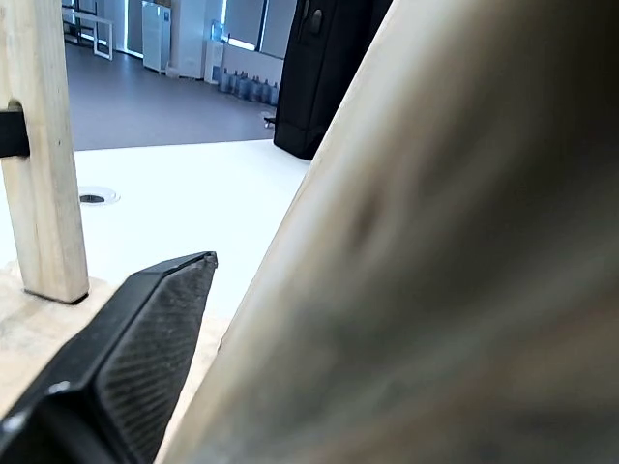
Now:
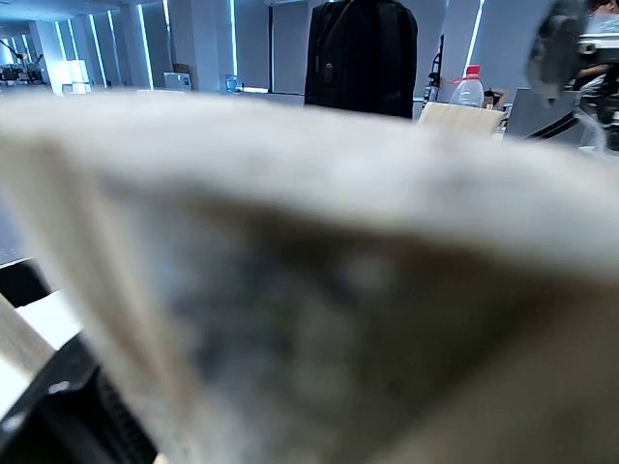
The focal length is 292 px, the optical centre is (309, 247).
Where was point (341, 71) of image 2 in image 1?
[330, 21]
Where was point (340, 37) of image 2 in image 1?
out of view
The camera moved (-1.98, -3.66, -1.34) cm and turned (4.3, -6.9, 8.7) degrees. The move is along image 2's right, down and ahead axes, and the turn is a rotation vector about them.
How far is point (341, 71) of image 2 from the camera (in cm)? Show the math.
Same point in image 1: (330, 21)
Lens distortion: small
With the camera's turn undone = (330, 21) rotated by (-4.3, 6.9, -8.7) degrees = (332, 49)
Shift in y = 49 - 71 = -22 px
Pixels from centre = 49 - 247 = -198 px
Depth = (focal length * move down - pixels from centre * move ahead) / shift = (292 * (-3.66) - (-198) * (-1.34)) / (-22) = (-1068.72 - 265.32) / (-22) = -1334.04 / (-22) = 60.6 cm
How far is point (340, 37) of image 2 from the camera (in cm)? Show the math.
Same point in image 1: out of view, so can't triangulate
Depth: about 59.8 cm
